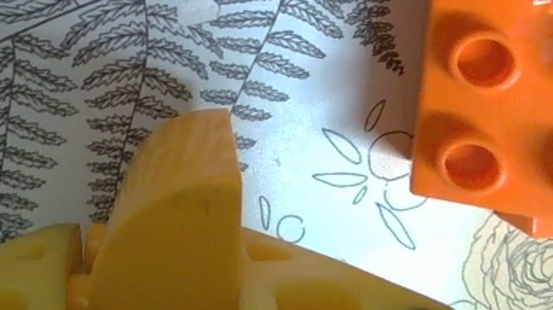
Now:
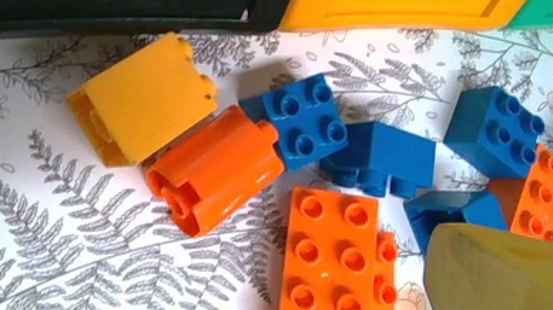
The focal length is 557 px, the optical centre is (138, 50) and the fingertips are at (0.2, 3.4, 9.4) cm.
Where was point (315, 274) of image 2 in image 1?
[517, 4]
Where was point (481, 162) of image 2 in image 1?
out of view
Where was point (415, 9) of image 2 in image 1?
out of view
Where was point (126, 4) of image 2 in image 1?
out of view
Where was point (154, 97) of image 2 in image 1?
out of view
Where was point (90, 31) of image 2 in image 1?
out of view
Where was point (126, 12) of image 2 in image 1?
out of view
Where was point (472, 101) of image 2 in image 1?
out of view
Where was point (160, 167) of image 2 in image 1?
out of view
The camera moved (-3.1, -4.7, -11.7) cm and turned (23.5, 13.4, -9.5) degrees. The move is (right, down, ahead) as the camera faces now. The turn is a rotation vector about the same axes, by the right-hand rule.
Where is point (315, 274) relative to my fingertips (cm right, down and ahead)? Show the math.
Same point in image 1: (517, 4)
Lens distortion: small
With the camera's turn undone = (517, 4) rotated by (-23.5, -13.4, 9.5) degrees = (352, 282)
Shift in x = 352 − 315 = 37 px
Pixels from centre = 352 − 138 = 214 px
Depth = (focal length × move right − pixels from centre × move ahead) ÷ shift = (557 × (-3.1) − 214 × (-11.7)) ÷ 37 = (-1726.7 − (-2503.8)) ÷ 37 = 777.1 ÷ 37 = 21.0 cm
Right of the camera ≈ 6.8 cm
Down from the camera ≈ 8.6 cm
From the fingertips = (right, down, depth) − fingertips = (6.8, 8.6, 21.0) − (0.2, 3.4, 9.4) = (6.6, 5.2, 11.6) cm
Is that point where the fingertips would close? no
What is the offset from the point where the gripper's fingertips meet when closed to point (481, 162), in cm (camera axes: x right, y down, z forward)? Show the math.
Same point in image 1: out of view, so can't triangulate
Depth by eye ≈ 26.0 cm
Right of the camera ≈ 16.2 cm
Down from the camera ≈ 5.3 cm
From the fingertips = (right, down, depth) − fingertips = (16.2, 5.3, 26.0) − (0.2, 3.4, 9.4) = (16.0, 1.9, 16.6) cm
Is that point where the fingertips would close? no
